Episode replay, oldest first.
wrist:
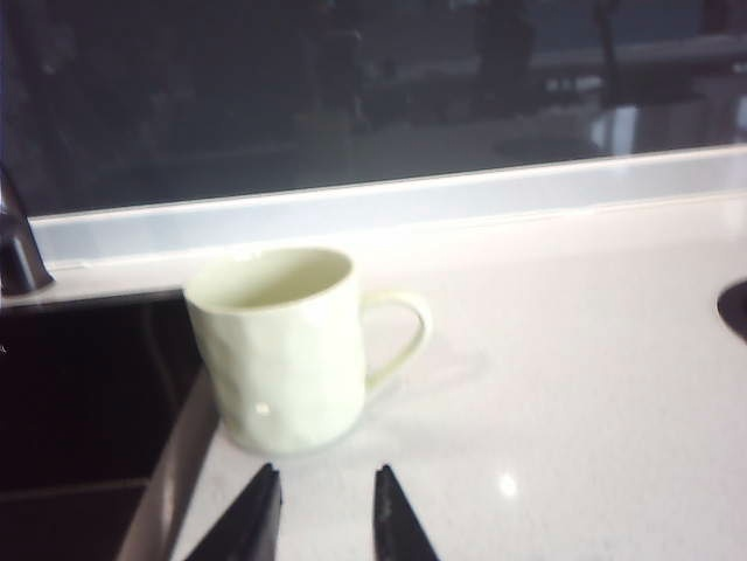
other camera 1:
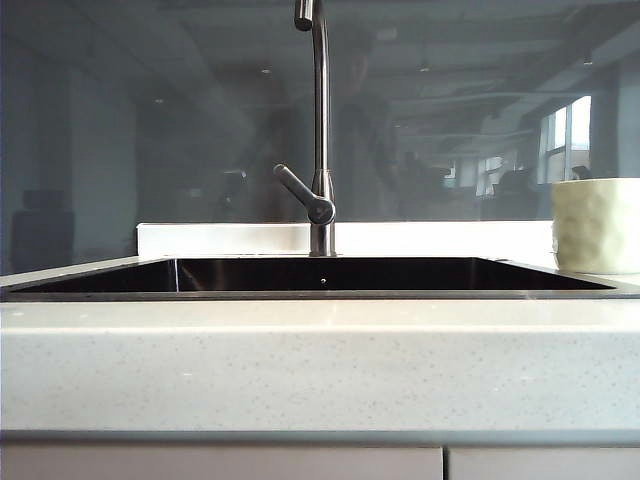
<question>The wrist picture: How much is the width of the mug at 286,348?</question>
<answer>0.119 meters</answer>
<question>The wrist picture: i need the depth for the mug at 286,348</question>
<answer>0.256 meters</answer>
